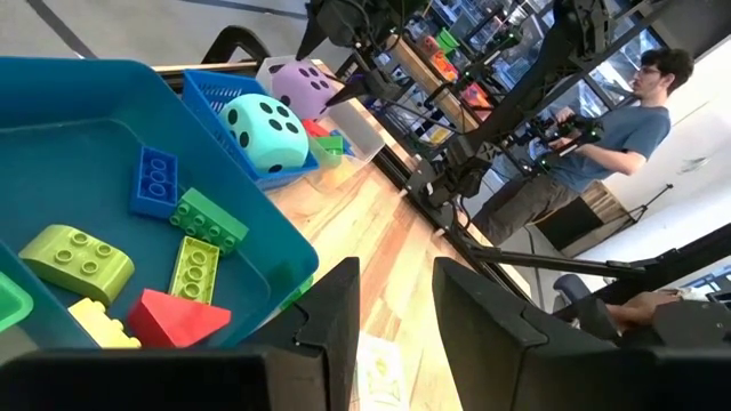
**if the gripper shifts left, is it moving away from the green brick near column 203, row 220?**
Nope.

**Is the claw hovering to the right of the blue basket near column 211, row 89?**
Yep.

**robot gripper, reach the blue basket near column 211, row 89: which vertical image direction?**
up

